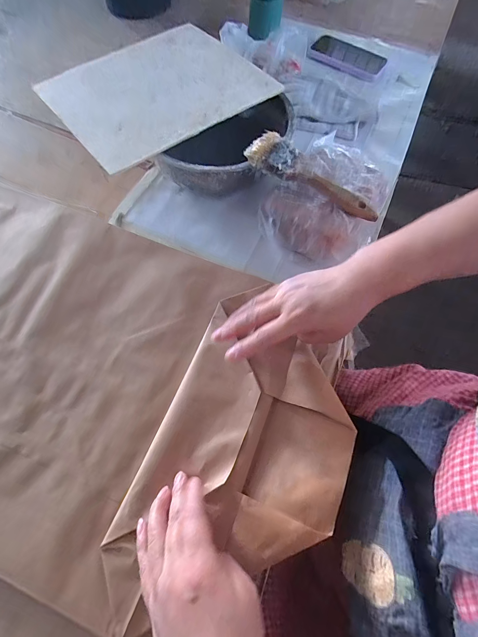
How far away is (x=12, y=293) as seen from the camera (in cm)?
36.7

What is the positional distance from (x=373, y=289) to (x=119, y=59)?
52.3 centimetres

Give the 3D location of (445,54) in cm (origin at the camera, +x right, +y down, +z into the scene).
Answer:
(124.8, -159.4, 187.0)

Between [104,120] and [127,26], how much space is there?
1.552ft

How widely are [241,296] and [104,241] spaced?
0.194m

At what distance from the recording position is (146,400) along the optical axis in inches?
12.73

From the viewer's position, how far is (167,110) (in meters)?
0.414

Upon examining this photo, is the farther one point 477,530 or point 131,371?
point 131,371

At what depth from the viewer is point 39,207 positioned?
1.410 ft

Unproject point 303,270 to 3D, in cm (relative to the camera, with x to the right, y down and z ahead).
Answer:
(8.6, -6.4, 41.3)

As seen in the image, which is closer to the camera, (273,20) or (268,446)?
(268,446)

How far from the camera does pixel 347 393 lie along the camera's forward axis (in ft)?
1.447

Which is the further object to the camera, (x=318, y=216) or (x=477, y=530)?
(x=318, y=216)

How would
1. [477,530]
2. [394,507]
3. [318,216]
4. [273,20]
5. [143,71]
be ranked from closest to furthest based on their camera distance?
[477,530] → [394,507] → [318,216] → [143,71] → [273,20]

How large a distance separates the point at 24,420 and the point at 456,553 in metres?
0.374

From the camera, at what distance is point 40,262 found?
1.266 feet

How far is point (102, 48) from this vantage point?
25.30 inches

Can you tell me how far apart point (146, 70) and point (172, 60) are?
0.151 ft

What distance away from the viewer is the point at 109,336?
0.352 meters

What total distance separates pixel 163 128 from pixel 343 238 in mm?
270

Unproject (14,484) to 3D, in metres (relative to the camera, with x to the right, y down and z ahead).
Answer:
(-0.208, 0.154, 0.286)

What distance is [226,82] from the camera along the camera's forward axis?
17.53 inches

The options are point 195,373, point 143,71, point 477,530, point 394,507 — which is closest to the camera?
point 477,530
